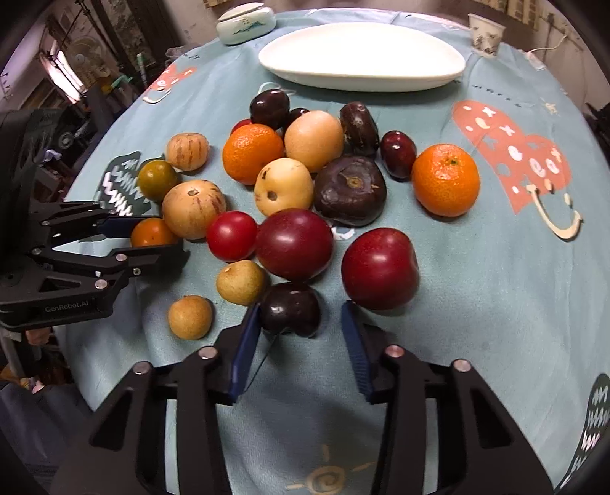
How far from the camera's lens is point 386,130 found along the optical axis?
0.165 metres

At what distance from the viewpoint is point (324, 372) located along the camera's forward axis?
11.3 centimetres

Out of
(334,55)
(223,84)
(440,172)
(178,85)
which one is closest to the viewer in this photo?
(440,172)

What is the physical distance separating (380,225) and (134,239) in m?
0.171

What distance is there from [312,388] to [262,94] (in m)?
0.192

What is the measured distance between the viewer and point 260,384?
0.115 metres

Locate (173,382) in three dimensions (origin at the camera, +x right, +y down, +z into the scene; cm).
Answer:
(-4.5, 4.6, 6.3)

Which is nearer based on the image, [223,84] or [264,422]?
[264,422]

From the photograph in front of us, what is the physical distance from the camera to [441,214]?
0.124 m

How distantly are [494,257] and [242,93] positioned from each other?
0.984 feet

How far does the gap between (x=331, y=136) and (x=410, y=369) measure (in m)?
0.138

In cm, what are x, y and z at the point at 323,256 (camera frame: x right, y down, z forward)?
(1.1, 0.4, 11.5)

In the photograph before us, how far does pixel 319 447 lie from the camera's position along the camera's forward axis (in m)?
0.095

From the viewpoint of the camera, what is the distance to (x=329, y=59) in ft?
0.744

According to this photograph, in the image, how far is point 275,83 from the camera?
0.221 m

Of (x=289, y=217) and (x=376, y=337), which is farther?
(x=289, y=217)

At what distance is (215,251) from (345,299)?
0.081m

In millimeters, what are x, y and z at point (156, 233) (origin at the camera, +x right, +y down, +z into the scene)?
(-101, -11, 140)

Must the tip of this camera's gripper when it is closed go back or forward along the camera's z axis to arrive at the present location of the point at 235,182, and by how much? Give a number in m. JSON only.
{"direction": "forward", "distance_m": 0.046}

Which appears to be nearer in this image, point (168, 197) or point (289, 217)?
point (289, 217)

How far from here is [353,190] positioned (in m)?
0.129

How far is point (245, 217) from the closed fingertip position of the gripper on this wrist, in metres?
0.066

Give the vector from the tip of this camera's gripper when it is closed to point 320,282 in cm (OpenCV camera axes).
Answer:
(1.0, -1.7, 0.4)

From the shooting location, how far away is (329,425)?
0.328 feet

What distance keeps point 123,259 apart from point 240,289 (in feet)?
0.238

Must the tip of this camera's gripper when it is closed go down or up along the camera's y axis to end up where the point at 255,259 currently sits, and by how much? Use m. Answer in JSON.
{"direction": "up", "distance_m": 0.030}

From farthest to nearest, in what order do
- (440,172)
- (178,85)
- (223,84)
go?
(178,85)
(223,84)
(440,172)
